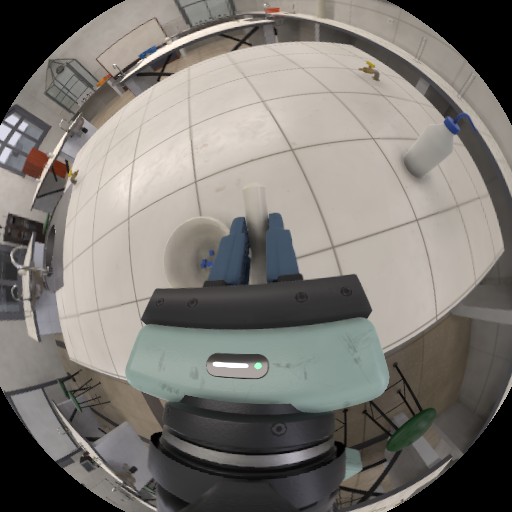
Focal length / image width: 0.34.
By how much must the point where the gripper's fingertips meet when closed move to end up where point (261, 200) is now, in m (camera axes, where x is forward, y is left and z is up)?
(-0.017, -0.002, 0.021)

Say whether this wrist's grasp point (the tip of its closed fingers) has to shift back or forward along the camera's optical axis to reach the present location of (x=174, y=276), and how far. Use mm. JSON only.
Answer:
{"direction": "forward", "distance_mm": 90}

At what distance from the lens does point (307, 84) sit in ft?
1.007

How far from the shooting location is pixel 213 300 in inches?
2.60

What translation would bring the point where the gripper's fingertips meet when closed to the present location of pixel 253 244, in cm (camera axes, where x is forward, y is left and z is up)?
(-0.8, 0.5, -1.5)

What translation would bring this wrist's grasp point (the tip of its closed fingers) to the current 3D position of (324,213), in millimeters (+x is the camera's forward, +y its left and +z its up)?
(110, -109, 45)

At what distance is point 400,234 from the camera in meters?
0.233

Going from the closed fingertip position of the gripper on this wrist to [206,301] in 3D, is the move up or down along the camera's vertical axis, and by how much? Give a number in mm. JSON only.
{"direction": "down", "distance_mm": 42}

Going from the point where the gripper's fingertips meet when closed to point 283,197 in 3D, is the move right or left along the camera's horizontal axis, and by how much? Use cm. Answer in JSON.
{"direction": "right", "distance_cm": 4.3}

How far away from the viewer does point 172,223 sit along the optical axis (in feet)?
1.013

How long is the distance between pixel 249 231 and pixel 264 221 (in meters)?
0.015

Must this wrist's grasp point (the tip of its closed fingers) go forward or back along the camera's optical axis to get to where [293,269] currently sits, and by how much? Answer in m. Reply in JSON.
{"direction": "back", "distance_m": 0.066}

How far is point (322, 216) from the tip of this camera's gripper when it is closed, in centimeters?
15.8

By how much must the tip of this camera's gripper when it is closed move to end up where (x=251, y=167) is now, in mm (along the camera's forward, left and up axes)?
(143, 11, 141)

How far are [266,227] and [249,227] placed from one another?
0.014 metres

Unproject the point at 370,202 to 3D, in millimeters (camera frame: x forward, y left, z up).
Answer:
(249, -202, 94)

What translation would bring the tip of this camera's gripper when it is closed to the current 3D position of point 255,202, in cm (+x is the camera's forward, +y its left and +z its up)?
(-1.8, 0.3, 1.9)

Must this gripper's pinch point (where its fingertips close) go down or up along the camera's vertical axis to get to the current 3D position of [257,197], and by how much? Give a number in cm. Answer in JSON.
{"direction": "up", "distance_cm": 2.3}

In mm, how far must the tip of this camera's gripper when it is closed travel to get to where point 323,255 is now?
147

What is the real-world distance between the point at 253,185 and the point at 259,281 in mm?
79
